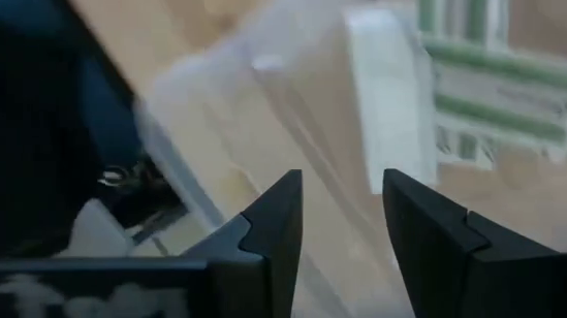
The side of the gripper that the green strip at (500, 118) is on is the right.
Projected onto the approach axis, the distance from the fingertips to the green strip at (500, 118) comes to 0.040 m.
